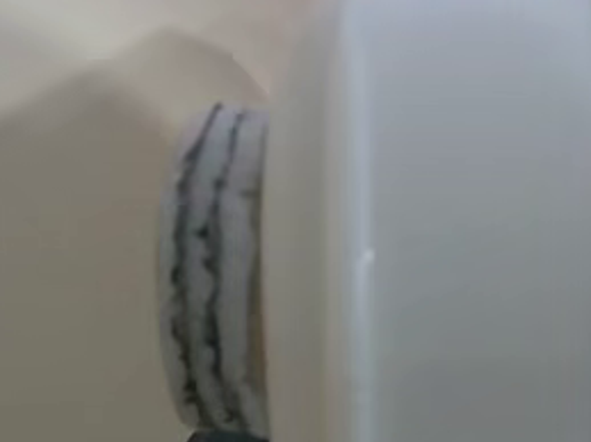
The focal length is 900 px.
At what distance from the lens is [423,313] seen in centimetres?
5.4

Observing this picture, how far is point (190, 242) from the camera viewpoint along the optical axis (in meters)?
0.061

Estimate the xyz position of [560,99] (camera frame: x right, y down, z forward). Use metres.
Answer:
(0.017, -0.008, 0.056)

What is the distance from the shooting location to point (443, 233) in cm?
5.4

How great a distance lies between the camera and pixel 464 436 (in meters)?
0.053

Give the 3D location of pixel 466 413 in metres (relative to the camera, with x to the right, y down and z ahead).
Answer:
(0.010, 0.012, 0.053)

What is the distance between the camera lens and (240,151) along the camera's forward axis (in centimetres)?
6.5

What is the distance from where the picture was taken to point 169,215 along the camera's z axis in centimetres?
6.4

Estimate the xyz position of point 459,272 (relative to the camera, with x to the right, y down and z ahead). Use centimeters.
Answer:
(1.0, 0.3, 5.4)

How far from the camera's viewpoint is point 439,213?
5.4cm

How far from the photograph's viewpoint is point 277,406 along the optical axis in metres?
0.057

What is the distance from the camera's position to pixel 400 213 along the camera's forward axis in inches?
2.15
